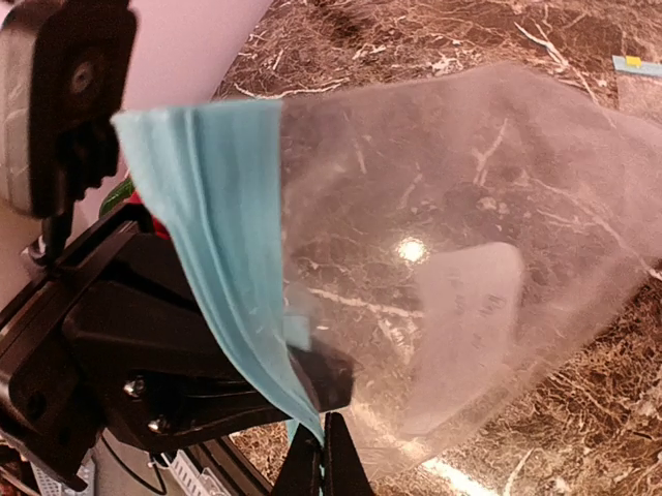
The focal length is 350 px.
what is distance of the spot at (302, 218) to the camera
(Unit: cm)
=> 36.3 centimetres
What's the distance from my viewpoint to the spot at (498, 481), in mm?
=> 198 millimetres
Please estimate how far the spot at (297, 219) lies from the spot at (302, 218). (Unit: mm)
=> 7 millimetres
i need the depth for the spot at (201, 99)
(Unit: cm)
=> 59.7 centimetres
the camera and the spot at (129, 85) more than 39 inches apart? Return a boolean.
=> false
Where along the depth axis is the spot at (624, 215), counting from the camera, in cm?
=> 19.4 centimetres
